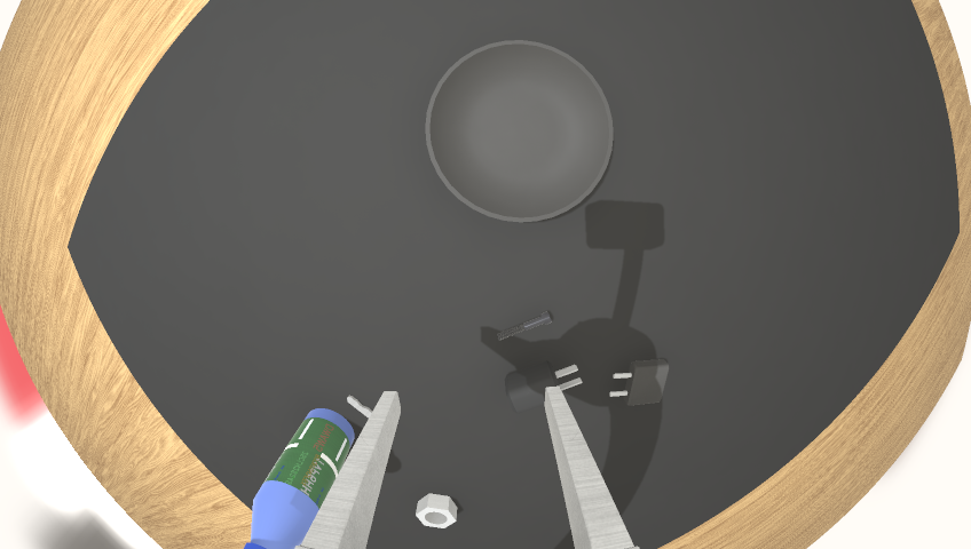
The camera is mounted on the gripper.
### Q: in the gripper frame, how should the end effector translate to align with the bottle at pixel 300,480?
Lining up the fingers on the bottle at pixel 300,480 means moving them 133 mm left and 111 mm down.

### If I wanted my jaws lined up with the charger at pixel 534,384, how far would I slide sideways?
Lining my fingers up with the charger at pixel 534,384 takes a sideways move of 44 mm right.

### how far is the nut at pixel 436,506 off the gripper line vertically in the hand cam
According to the wrist camera, the nut at pixel 436,506 sits relative to the claw's center line at 223 mm down.

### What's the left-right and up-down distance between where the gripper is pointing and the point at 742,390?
Aligning the claw with the point at 742,390 in the gripper's own frame takes 288 mm right and 109 mm down.

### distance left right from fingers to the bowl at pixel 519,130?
Seen from the wrist camera, the bowl at pixel 519,130 is offset from the fingertips by 31 mm right.

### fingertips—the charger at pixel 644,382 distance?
Right now, the charger at pixel 644,382 is 190 mm from the gripper tips.

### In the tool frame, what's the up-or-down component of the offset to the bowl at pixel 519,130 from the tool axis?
In the gripper's frame, the bowl at pixel 519,130's up/down displacement from the approach line is 128 mm up.

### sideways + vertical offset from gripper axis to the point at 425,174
Pointing the fingers straight at the point at 425,174 calls for a shift of 35 mm left and 97 mm up.

